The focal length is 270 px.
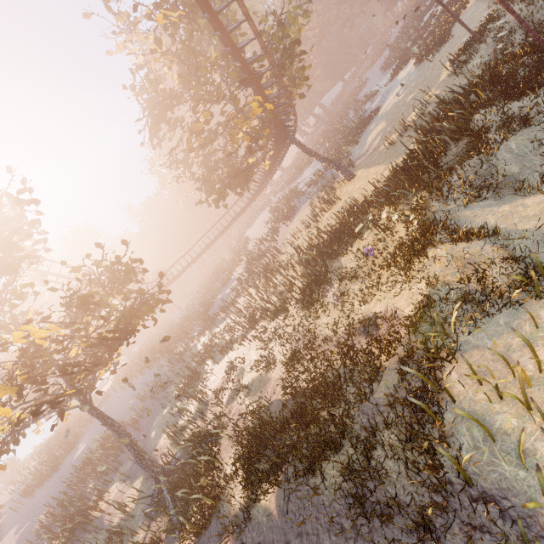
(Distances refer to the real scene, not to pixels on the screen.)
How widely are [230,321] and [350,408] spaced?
16082mm

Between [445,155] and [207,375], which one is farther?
[207,375]

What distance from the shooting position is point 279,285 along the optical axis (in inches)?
762

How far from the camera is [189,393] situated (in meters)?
19.2

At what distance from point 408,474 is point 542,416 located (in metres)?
2.65

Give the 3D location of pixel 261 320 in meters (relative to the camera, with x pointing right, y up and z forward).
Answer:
(-0.73, -3.35, 18.64)

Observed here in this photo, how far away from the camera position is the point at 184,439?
1391 centimetres

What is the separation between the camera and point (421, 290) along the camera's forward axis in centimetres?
912

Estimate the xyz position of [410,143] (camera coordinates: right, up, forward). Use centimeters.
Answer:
(860, 797, 1683)

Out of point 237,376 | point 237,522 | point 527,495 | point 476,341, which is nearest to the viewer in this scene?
point 527,495

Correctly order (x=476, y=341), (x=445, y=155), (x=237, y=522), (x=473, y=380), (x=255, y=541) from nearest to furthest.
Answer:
(x=473, y=380), (x=476, y=341), (x=255, y=541), (x=237, y=522), (x=445, y=155)

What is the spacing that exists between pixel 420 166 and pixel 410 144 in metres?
5.00

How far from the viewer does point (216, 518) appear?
9.56m

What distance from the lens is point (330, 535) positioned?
6.30 m

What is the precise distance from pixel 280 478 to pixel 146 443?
1406cm

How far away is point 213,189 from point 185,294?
39.3 m

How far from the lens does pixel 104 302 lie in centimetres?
1230

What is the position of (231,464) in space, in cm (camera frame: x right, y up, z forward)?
(-156, -743, 1050)

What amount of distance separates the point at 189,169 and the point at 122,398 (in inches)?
1036

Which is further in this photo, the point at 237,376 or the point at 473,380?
the point at 237,376

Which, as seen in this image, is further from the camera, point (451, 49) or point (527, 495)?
point (451, 49)

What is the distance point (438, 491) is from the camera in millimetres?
5094

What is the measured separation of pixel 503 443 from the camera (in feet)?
16.8
